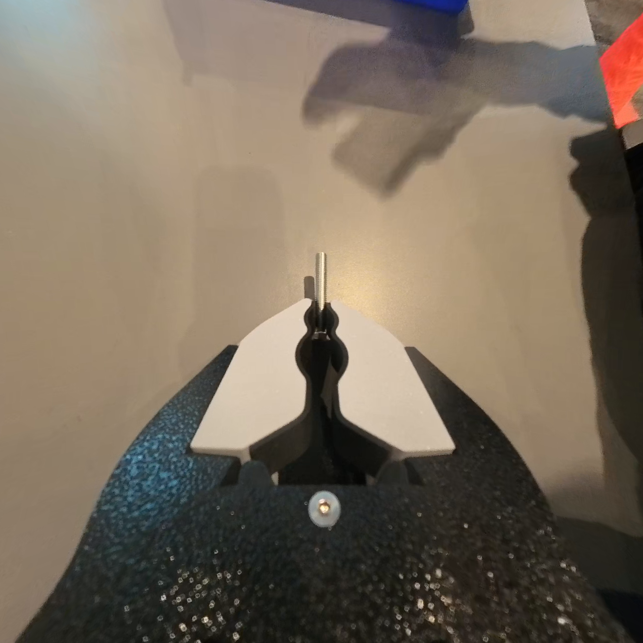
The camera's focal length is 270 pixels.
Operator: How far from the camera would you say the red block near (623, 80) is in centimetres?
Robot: 108.4
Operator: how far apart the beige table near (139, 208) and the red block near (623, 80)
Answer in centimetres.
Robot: 185.0
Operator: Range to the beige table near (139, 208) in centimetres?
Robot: 14.9
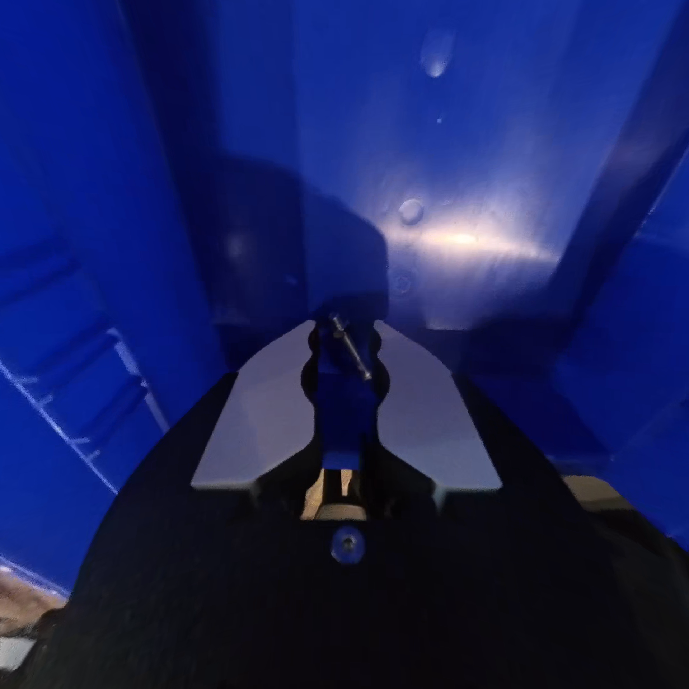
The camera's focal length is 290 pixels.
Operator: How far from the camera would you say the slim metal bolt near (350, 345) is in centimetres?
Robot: 14.6
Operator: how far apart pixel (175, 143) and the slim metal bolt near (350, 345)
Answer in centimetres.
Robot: 10.6
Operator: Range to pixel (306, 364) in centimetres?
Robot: 9.9
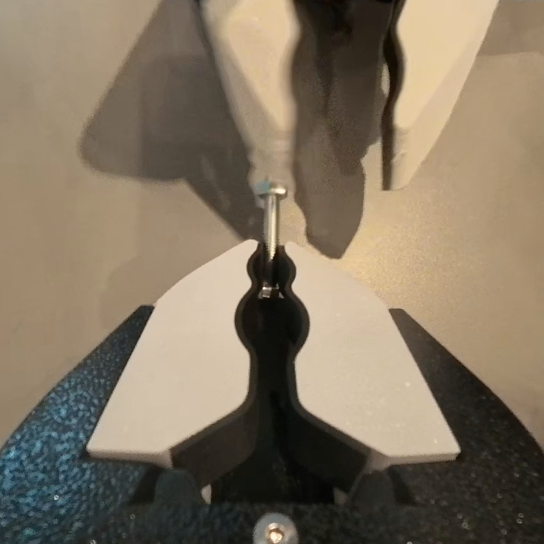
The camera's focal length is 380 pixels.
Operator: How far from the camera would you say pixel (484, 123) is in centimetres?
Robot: 17.3
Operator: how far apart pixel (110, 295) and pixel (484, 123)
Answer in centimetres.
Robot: 17.6
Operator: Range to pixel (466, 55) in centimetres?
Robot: 10.3
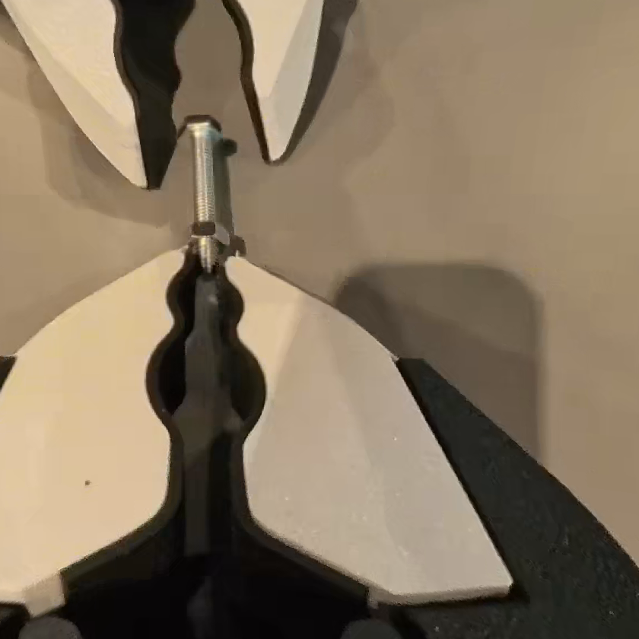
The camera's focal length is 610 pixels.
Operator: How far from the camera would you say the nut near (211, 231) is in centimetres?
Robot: 14.2
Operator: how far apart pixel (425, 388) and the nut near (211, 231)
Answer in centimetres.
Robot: 7.1
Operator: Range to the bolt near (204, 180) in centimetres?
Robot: 14.9
